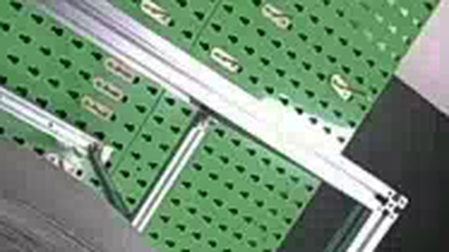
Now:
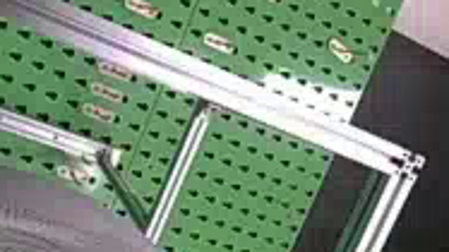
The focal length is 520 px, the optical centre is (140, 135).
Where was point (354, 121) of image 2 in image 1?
[344, 153]
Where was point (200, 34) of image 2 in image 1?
[208, 48]
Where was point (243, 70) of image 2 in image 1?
[244, 90]
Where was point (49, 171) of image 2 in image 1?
[39, 156]
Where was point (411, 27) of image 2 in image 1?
[412, 76]
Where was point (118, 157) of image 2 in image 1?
[109, 154]
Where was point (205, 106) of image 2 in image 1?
[203, 118]
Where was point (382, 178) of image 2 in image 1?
[365, 213]
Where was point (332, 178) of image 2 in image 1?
[314, 207]
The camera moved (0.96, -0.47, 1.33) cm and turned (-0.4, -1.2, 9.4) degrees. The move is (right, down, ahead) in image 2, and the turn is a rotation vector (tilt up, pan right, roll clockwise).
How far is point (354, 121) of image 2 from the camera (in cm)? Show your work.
Match in image 1: (344, 153)
Lens distortion: small
Corrected for the turn = (344, 153) rotated by (0.4, 1.2, -9.4) degrees = (357, 115)
Disparity in y = 115 - 121 = -6 px, too small to triangulate
Depth ≈ 139.3 cm
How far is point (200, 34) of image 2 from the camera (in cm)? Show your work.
Match in image 1: (208, 48)
Lens distortion: small
Corrected for the turn = (208, 48) rotated by (0.4, 1.2, -9.4) degrees = (204, 33)
Disparity in x = 204 - 200 = 4 px, too small to triangulate
Depth ≈ 118.3 cm
